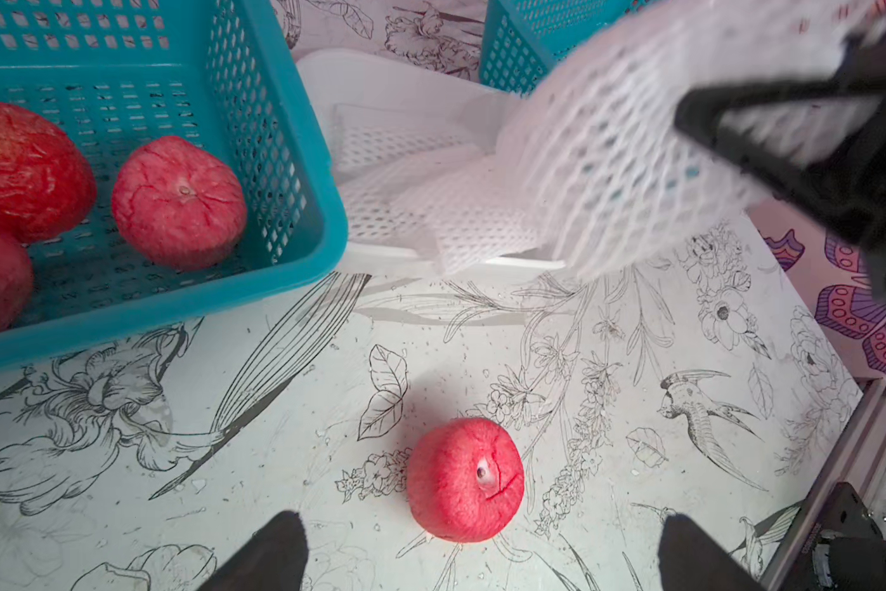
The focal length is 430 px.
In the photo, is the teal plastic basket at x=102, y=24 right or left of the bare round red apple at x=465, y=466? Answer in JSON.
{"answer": "left"}

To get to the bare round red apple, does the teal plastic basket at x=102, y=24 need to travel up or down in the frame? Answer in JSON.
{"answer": "down"}

